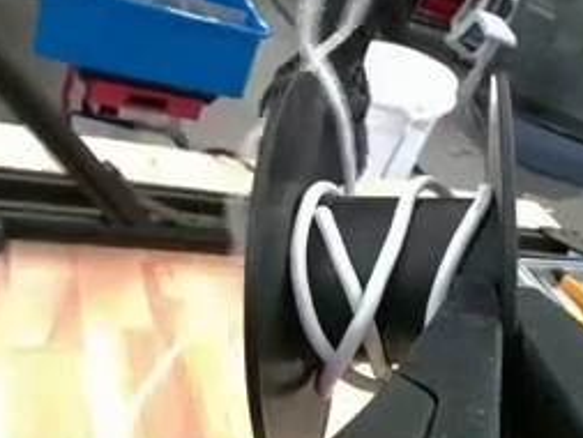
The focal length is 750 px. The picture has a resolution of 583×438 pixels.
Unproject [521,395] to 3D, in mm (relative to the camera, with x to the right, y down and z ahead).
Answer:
(27, 21, 84)

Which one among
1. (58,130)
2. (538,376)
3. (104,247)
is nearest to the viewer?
(538,376)

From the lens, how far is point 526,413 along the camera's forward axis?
0.082m

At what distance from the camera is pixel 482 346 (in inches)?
3.10

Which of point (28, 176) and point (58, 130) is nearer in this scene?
point (58, 130)

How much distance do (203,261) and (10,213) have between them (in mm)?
142

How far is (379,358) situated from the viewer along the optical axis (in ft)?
0.408

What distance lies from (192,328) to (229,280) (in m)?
0.070

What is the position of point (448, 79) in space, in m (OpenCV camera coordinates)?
(0.412, -0.365, 1.907)

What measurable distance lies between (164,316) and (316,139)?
1.403 feet

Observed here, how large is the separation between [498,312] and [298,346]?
4.4 centimetres

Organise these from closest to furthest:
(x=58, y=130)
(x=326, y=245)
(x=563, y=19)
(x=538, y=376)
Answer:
(x=538, y=376)
(x=326, y=245)
(x=58, y=130)
(x=563, y=19)

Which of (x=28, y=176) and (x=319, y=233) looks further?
(x=28, y=176)

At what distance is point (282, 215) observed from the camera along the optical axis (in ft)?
0.416

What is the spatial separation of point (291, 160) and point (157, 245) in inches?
19.52

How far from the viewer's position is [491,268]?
107mm

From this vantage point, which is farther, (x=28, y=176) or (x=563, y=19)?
(x=563, y=19)

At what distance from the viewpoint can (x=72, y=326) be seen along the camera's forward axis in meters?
0.521

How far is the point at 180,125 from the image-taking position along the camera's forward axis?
2207 millimetres

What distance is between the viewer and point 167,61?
1.996m

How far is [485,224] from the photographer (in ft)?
0.382

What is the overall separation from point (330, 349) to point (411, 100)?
5.465 feet

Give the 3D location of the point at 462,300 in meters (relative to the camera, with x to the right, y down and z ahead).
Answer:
(0.022, 0.011, 0.094)
